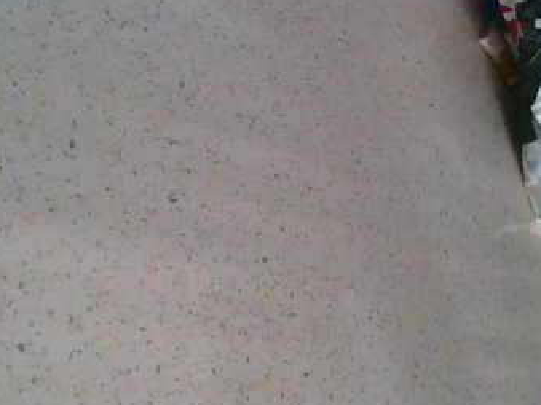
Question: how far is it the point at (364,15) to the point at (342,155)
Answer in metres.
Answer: 0.134 m.

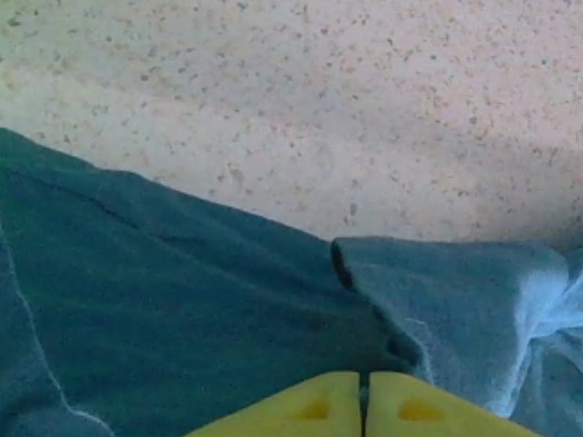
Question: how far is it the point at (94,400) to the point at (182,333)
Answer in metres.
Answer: 0.039 m.

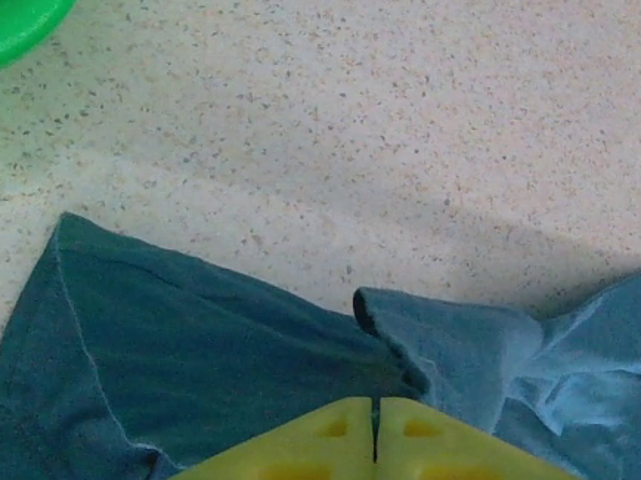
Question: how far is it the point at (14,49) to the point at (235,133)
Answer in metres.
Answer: 0.135 m.

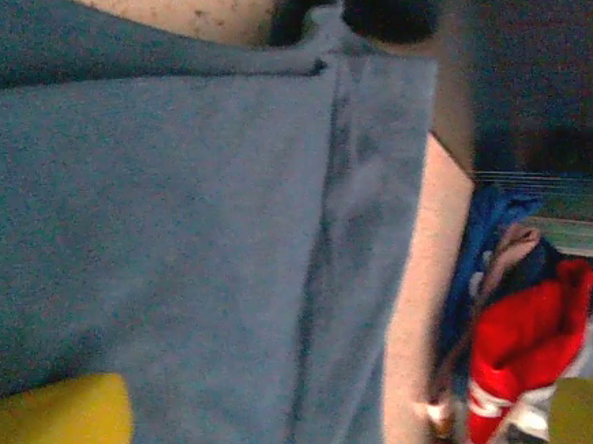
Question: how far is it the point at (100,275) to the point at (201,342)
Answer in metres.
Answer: 0.038 m.

